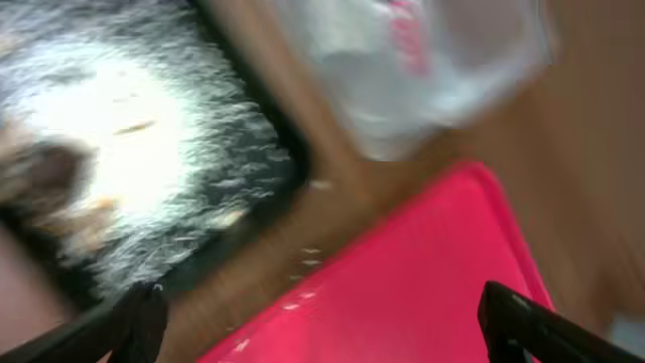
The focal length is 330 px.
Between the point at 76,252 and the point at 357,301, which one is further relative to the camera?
the point at 357,301

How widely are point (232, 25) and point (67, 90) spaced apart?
133mm

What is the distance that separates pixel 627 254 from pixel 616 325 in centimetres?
12.0

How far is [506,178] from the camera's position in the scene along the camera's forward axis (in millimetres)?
418

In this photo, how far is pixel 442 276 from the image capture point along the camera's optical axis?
1.151 feet

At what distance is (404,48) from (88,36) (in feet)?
0.92

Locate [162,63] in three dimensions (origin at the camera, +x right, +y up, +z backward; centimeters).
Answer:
(-12.4, 9.2, -25.0)

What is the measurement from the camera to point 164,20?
25.4cm

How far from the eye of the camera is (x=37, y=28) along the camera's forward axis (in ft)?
0.71

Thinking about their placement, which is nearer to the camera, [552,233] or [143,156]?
[143,156]

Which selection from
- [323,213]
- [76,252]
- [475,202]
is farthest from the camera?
[475,202]

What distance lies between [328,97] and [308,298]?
185mm

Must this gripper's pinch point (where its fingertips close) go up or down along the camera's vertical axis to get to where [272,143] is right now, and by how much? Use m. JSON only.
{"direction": "up", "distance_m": 0.067}

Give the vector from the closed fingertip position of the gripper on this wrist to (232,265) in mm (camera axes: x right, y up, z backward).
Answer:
(-72, -33, -166)

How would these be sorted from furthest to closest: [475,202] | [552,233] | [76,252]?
[552,233], [475,202], [76,252]

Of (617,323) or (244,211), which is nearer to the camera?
(244,211)

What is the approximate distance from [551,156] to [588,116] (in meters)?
0.08

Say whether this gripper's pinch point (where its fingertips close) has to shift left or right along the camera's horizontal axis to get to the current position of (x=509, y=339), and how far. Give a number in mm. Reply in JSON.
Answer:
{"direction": "right", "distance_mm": 47}

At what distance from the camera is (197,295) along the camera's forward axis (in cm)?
24.8

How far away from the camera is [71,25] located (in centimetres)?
22.6

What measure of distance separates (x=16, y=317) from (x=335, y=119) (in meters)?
0.27

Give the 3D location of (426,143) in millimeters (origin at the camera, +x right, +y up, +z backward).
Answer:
(115, 43, -364)

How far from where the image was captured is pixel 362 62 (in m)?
0.32

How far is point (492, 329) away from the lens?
0.09m

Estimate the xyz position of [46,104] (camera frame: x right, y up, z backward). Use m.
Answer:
(-0.184, 0.052, -0.215)

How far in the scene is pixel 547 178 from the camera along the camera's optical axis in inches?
18.00

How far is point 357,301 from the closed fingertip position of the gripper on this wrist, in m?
0.22
